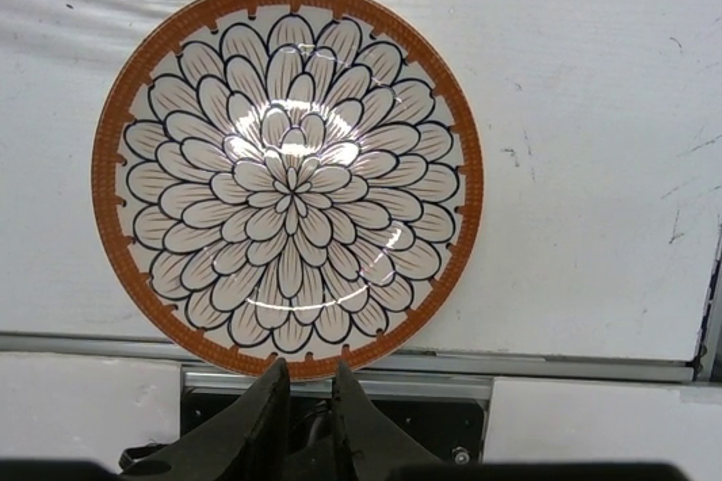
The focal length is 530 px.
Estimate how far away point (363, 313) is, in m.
0.310
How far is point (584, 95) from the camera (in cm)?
31.7
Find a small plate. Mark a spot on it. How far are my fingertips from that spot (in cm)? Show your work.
Where the fingertips would meet: pixel (309, 372), depth: about 14.9 cm
Small plate: pixel (287, 182), depth: about 30.2 cm
Ahead = object depth - fingertip depth = 30.2 - 14.9 = 15.3 cm
Right of the fingertips: about -1.9 cm
Down from the fingertips: about -9.1 cm
Distance = sqrt(ahead^2 + right^2 + down^2) = sqrt(15.3^2 + (-1.9)^2 + (-9.1)^2) = 17.9 cm
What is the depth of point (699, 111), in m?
0.322
